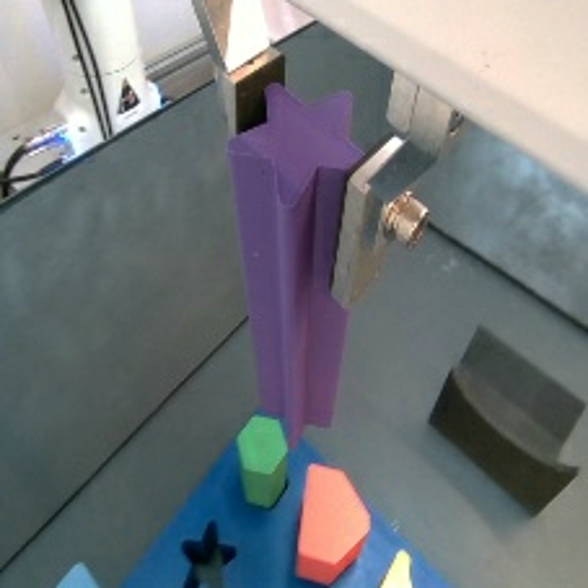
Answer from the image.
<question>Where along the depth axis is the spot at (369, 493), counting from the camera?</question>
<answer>16.1 inches</answer>
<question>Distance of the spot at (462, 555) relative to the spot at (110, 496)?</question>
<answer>13.6 inches</answer>
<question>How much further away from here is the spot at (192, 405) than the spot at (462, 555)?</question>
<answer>2.7 inches</answer>
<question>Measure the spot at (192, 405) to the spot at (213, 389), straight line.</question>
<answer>1.1 inches</answer>
